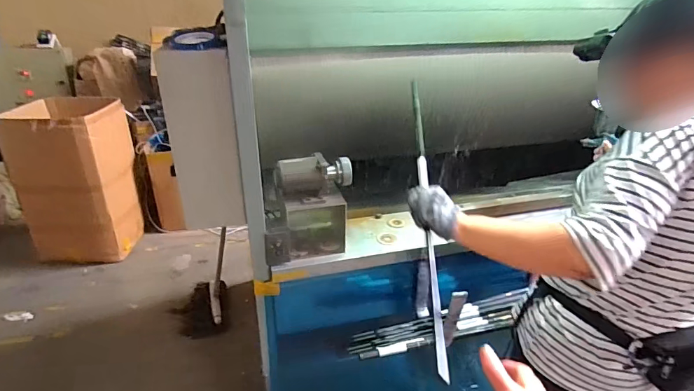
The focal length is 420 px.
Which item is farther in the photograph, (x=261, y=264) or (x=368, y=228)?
(x=368, y=228)

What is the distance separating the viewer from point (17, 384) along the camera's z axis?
160.0cm

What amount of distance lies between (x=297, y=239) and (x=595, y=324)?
68.7 centimetres

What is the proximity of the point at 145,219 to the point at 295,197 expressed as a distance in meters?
2.009

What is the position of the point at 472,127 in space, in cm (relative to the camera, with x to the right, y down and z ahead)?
(49.1, -26.8, 164.7)

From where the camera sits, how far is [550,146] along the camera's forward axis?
175.8cm

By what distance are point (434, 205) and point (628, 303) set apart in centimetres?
40.3

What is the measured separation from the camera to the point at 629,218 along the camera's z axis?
62.1 centimetres

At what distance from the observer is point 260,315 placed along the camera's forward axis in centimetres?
107.3

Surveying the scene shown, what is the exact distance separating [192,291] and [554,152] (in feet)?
5.893

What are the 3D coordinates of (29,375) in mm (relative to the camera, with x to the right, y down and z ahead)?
(-1278, 726, 1646)

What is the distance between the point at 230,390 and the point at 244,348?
194 mm

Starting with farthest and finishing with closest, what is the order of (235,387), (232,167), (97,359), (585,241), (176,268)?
(176,268)
(97,359)
(235,387)
(232,167)
(585,241)

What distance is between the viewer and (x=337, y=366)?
1.509 metres

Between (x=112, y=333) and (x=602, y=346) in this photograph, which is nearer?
(x=602, y=346)

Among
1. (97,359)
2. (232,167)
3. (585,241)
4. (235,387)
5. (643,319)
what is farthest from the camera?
(97,359)

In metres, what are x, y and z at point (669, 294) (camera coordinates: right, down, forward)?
(0.553, 0.170, 0.721)

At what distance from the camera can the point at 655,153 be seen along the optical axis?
0.645 metres

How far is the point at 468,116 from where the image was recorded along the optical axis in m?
1.623

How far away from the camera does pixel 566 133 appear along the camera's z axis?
148.2cm

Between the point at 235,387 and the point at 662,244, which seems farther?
the point at 235,387

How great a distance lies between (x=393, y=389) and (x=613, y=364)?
879 millimetres

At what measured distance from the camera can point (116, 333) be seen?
1.883 meters
